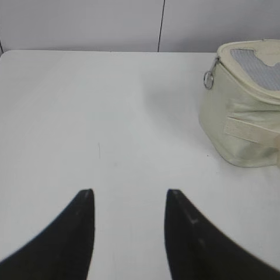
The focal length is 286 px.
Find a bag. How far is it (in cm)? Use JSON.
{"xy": [251, 125], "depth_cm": 41.0}
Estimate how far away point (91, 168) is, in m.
0.458
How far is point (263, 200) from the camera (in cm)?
41.9
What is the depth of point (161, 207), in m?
0.408
